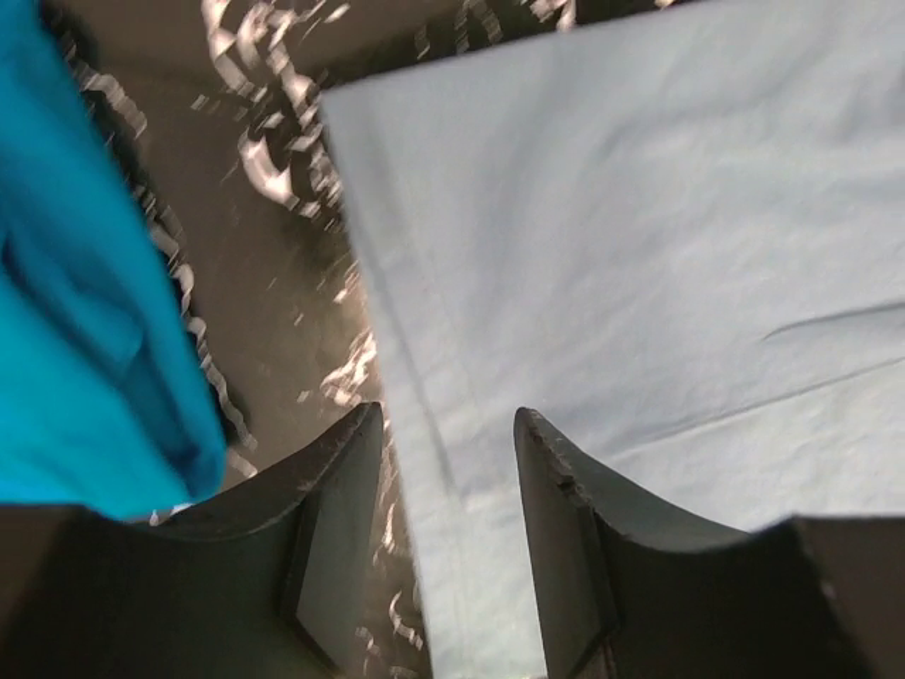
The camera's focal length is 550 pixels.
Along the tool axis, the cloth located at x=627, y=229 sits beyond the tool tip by 11 cm.
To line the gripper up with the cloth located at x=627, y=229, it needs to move 8 cm to the right.
